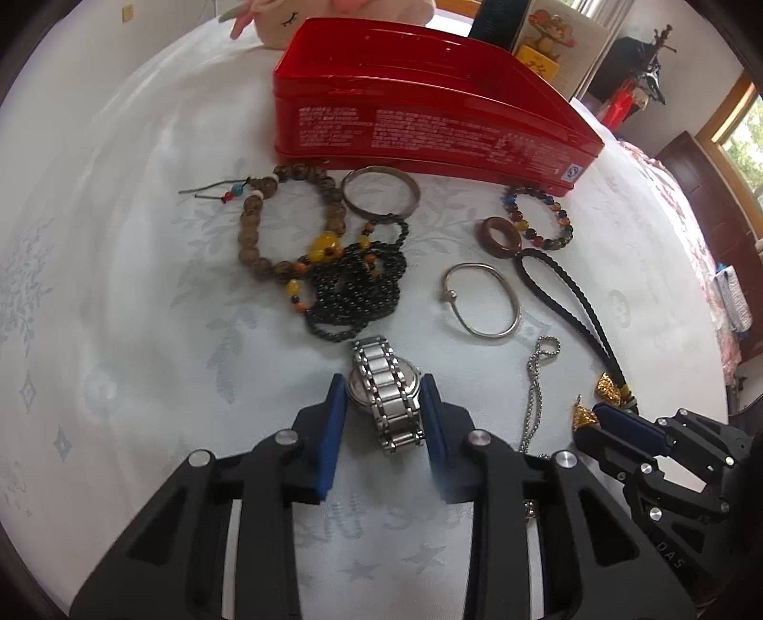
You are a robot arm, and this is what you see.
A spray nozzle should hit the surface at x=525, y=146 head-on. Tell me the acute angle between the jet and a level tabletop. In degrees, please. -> 1
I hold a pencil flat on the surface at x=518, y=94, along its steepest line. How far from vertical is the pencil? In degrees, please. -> 2
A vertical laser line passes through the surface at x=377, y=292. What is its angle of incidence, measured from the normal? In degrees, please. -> 15
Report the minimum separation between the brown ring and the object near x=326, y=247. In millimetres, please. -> 80
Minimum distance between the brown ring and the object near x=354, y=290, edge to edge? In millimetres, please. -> 50
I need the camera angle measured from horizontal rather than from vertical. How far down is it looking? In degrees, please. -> 65
